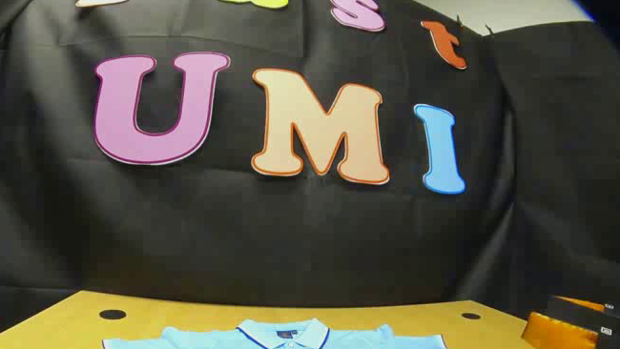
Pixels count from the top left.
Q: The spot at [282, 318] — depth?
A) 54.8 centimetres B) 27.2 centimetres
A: A
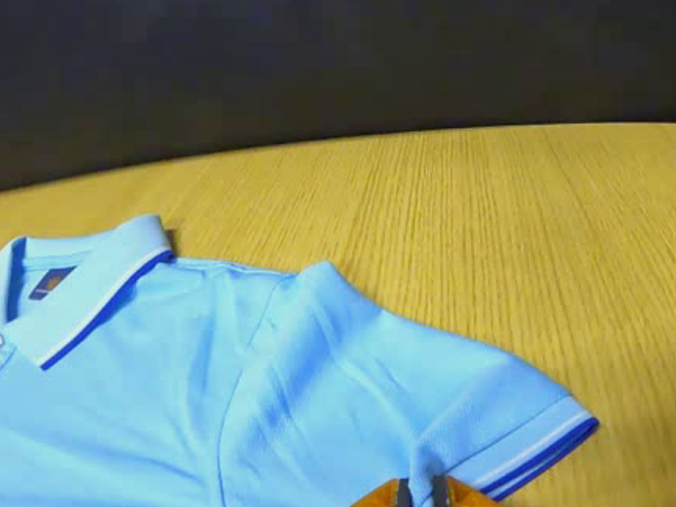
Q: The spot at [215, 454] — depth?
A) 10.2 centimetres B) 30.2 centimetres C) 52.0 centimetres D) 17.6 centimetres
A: D
